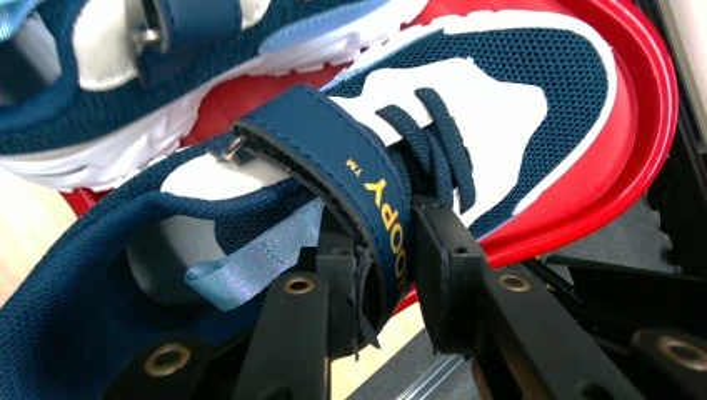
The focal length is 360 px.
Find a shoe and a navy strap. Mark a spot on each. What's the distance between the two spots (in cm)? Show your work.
Shoe: at (84, 134), depth ≈ 10.8 cm
Navy strap: at (300, 132), depth ≈ 8.5 cm
Difference in the image plane ≈ 6.9 cm
Depth difference = 10.8 − 8.5 = 2.3 cm
Distance = √(difference in the image plane² + depth difference²) = √(6.9² + 2.3²) = 7.3 cm
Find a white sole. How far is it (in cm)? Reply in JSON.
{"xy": [94, 164], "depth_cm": 13.7}
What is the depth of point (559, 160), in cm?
15.2
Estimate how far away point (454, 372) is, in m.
1.246
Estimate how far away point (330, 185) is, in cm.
8.3
